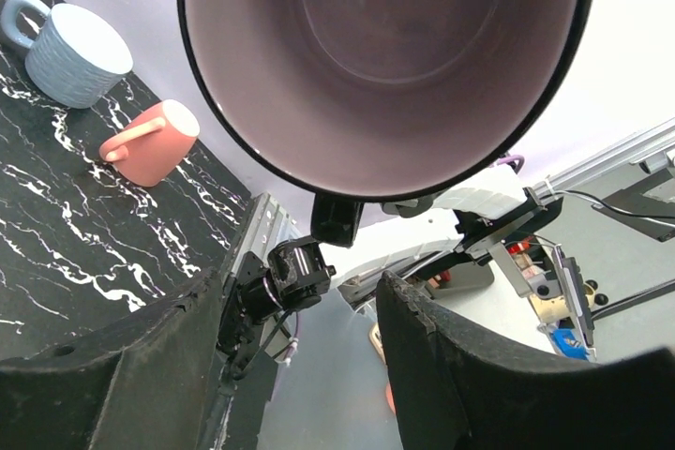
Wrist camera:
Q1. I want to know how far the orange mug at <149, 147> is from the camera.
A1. 0.515 metres

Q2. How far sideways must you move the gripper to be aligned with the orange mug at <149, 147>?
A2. left: 0.195 metres

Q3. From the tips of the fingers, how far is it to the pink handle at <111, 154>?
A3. 0.439 metres

